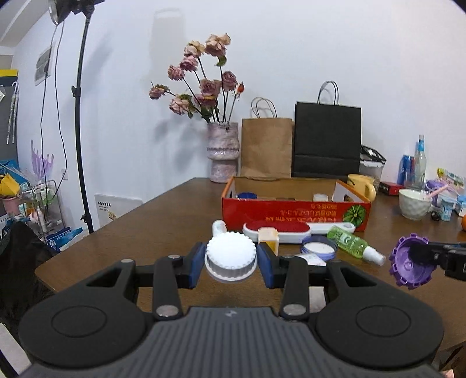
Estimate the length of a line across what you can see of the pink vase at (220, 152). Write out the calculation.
Real size: about 12.2 cm
Endpoints: (207, 152), (239, 152)
Size in pixels = 239 - 207 = 32 px
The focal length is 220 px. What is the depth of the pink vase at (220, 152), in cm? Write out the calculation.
Distance from the camera = focal length * real size / size in pixels = 220 * 12.2 / 32 = 83.9 cm
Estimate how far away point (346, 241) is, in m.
0.344
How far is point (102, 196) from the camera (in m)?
1.212
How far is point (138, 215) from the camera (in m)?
0.524
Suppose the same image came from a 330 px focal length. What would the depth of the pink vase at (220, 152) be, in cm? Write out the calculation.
Distance from the camera = focal length * real size / size in pixels = 330 * 12.2 / 32 = 125.8 cm
